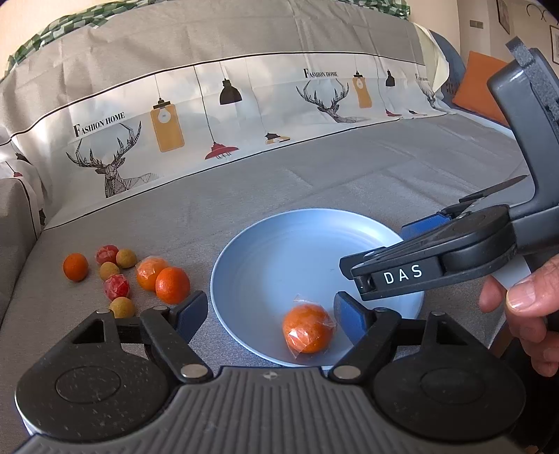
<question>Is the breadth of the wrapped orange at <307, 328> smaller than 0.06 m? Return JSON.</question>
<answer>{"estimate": true}</answer>
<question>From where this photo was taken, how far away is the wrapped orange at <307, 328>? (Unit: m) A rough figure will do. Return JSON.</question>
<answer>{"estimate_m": 0.18}</answer>
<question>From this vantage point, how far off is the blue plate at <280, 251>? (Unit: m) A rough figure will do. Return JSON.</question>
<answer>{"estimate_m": 0.29}</answer>
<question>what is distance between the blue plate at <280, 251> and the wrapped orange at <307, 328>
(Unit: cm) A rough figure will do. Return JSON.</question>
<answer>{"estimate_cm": 13}</answer>
